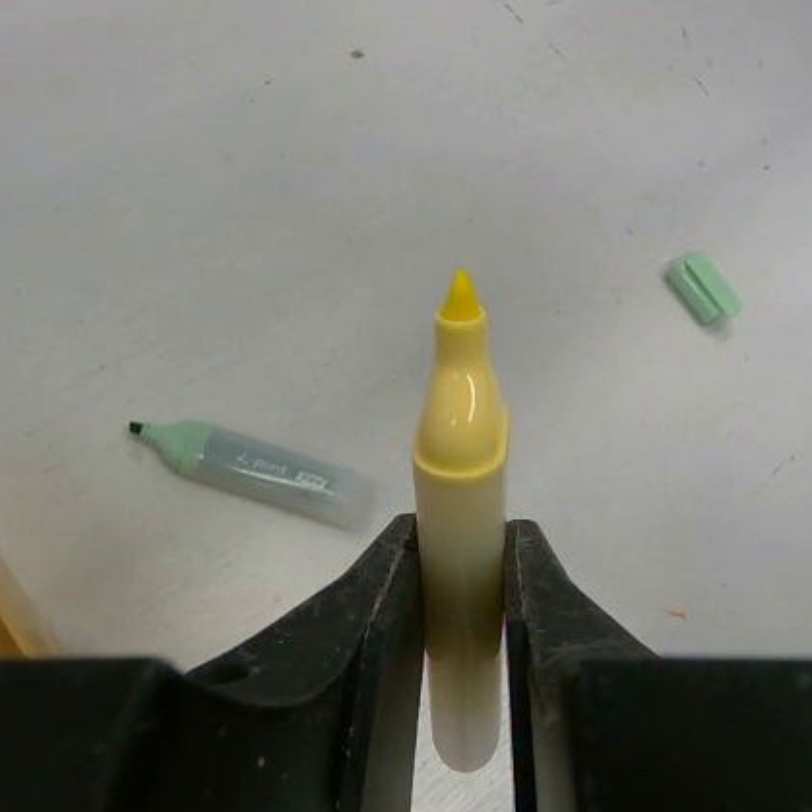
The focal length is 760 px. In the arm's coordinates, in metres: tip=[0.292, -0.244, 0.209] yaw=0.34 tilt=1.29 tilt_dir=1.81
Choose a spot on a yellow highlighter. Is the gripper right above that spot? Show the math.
Yellow highlighter: at (464, 423)
Where the gripper would land: (332, 655)
Offset right in the image ≈ -0.015 m (as if seen from straight overhead; perspective puts the point's pixel right of the landing spot)
Offset up in the image ≈ 0.002 m
Image right, in the arm's axes = (cos(yaw), sin(yaw)) = (cos(0.34), sin(0.34)) = (0.943, 0.333)
Image up, in the arm's axes = (-sin(yaw), cos(yaw)) = (-0.333, 0.943)
Move = offset right × image right + offset up × image up = -0.015 × (0.943, 0.333) + 0.002 × (-0.333, 0.943) = (-0.015, -0.003) m
Goal = tip + move = (0.292, -0.244) + (-0.015, -0.003) = (0.277, -0.247) m
Length of the move = √((-0.015)² + (-0.003)²) = 0.015 m
Lined up (within 0.02 m)? 0.015 < 0.02, so yes
